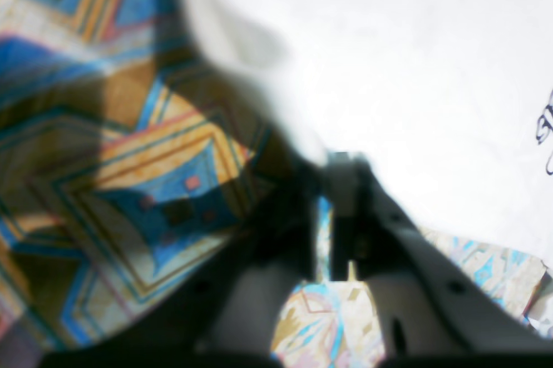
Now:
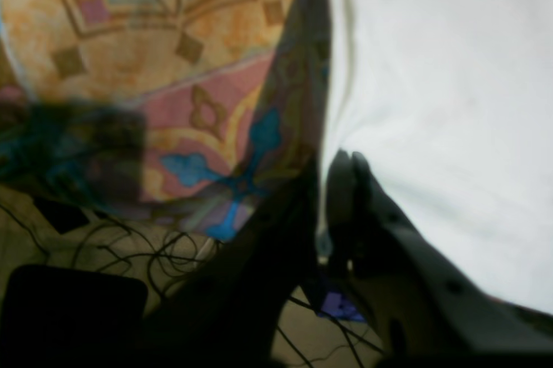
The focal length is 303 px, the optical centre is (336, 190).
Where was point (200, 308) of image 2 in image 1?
on the gripper
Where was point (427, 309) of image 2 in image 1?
on the gripper
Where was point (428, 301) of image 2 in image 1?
on the gripper
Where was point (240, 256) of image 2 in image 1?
on the gripper
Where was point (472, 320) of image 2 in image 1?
on the gripper
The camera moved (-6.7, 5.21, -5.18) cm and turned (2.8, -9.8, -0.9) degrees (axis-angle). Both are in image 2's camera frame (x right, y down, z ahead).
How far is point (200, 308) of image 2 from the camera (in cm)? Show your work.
Same point in image 1: it moves with the camera, so can't triangulate
Depth ≈ 5.8 cm
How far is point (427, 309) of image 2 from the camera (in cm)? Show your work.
Same point in image 1: it moves with the camera, so can't triangulate
Depth ≈ 6.3 cm
